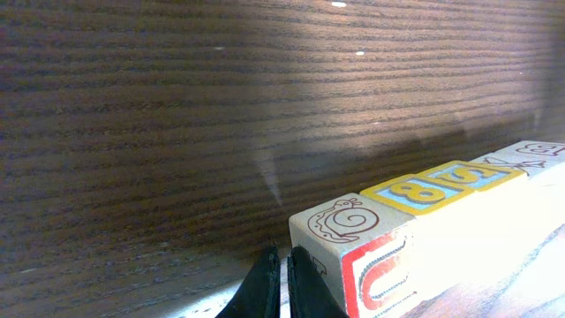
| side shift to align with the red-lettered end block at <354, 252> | Right: 0.02 m |
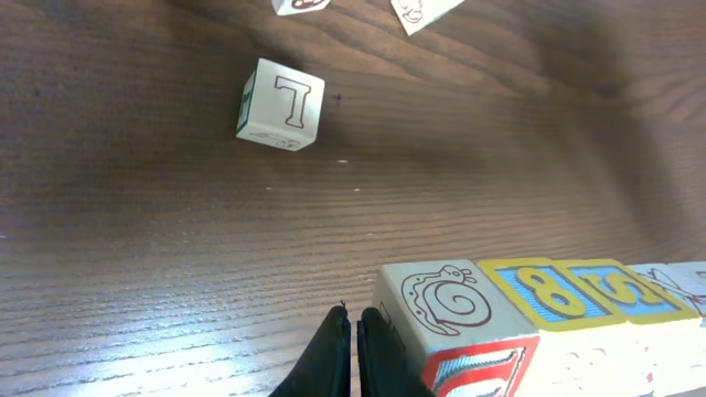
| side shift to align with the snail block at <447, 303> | Right: 0.02 m |
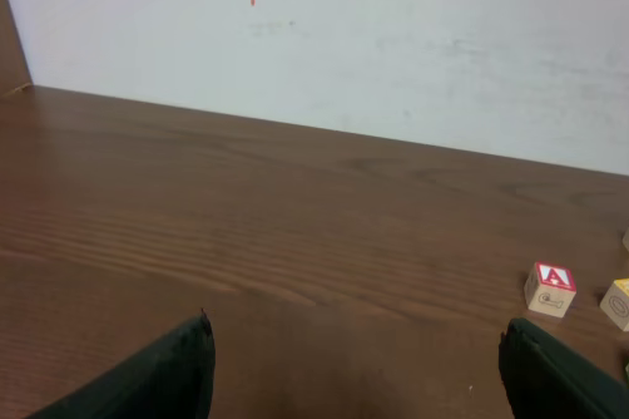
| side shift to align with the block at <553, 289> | Right: 0.16 m |
